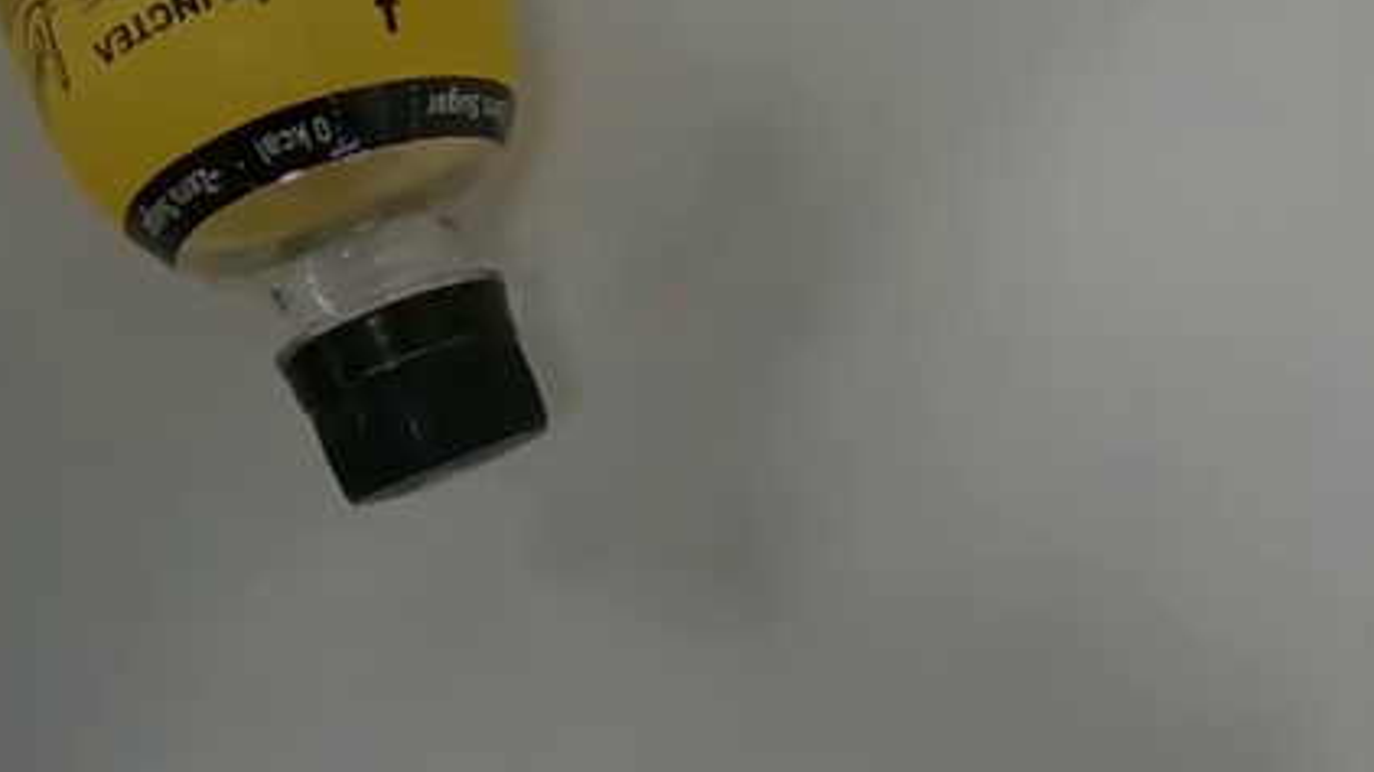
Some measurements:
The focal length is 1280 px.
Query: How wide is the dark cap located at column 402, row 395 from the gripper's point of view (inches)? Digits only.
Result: 1.1
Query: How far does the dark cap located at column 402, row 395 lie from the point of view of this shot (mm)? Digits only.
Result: 160
